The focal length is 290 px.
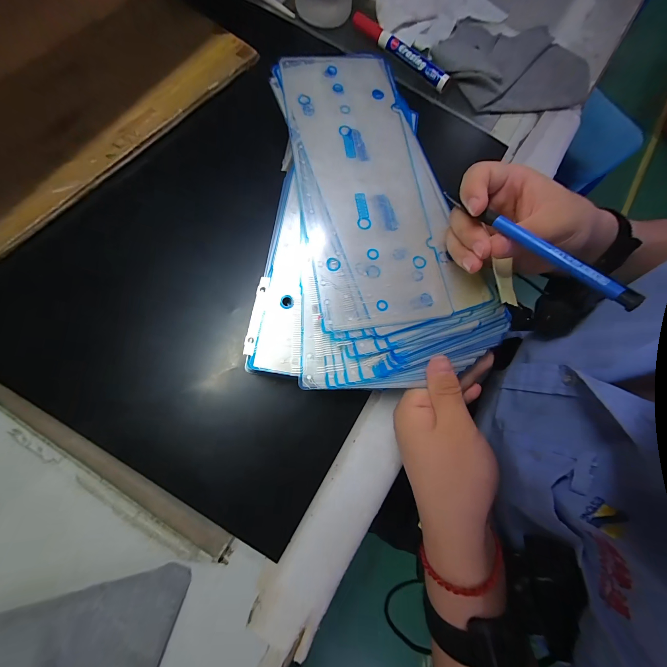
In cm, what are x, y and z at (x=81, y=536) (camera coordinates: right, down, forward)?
(-19.3, 15.5, 21.9)

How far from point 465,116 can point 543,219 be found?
0.734ft

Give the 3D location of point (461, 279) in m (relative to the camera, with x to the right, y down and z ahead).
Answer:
(0.108, -0.046, 0.242)

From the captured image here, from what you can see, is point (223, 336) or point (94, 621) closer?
point (94, 621)

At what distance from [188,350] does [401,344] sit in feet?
1.757

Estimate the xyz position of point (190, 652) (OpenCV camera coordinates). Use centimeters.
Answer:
(-13.6, 30.3, 27.2)

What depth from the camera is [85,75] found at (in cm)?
28.2

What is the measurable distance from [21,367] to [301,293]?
0.536m

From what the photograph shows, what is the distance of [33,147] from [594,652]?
0.563 meters

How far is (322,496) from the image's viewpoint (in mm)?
228

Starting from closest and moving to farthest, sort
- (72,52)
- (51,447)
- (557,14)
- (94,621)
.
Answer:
(94,621), (51,447), (72,52), (557,14)

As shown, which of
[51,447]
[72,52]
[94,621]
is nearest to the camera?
[94,621]

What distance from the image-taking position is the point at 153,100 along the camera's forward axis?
29.0 centimetres

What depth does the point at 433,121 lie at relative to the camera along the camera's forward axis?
343mm

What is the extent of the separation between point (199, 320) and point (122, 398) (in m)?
0.201

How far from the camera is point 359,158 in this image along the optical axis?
10.35 inches

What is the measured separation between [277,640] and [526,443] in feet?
0.790

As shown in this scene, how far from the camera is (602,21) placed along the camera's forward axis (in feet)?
1.405

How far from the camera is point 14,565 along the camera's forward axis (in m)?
0.206

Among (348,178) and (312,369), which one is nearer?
(312,369)

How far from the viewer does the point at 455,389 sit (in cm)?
20.5

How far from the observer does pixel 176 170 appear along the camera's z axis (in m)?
0.462

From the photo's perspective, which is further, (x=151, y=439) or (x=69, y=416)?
(x=151, y=439)
